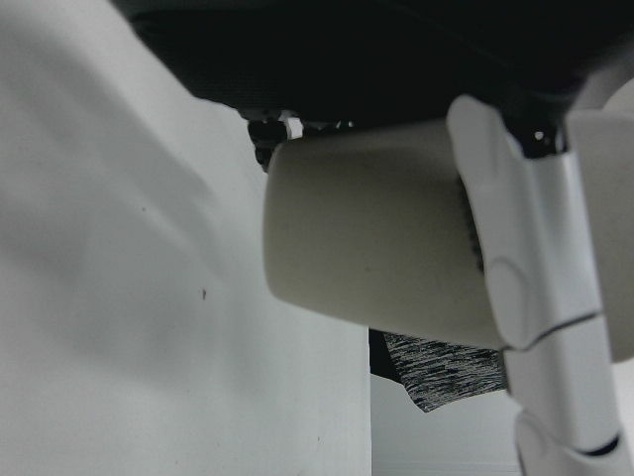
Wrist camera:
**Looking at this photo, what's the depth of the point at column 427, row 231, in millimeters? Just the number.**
103

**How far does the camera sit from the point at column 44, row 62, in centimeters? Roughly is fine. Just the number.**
19

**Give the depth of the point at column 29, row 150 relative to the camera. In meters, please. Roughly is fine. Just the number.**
0.18

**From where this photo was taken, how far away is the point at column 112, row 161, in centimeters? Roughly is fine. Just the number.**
23

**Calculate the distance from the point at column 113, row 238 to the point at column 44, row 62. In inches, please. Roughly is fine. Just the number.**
3

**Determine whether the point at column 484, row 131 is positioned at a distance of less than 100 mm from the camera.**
yes

